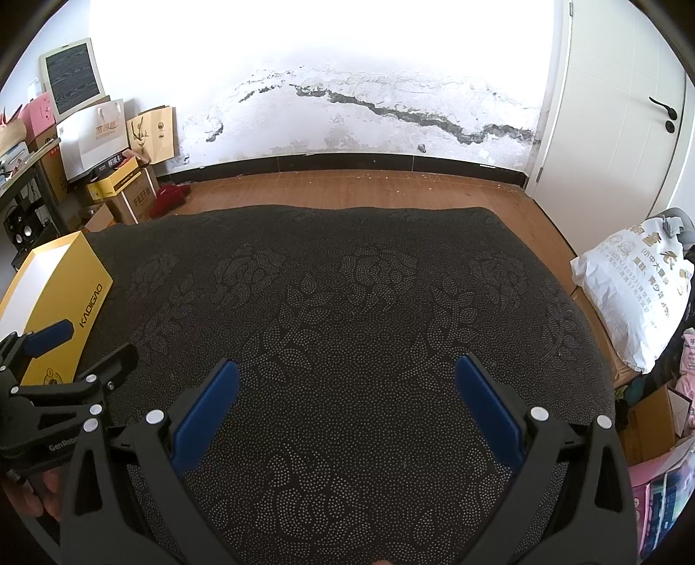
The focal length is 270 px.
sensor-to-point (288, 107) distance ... 117.1 cm
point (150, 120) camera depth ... 95.8 cm
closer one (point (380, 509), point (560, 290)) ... point (380, 509)
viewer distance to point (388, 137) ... 131.8 cm
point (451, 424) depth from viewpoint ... 19.7 cm
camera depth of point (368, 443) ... 18.9 cm
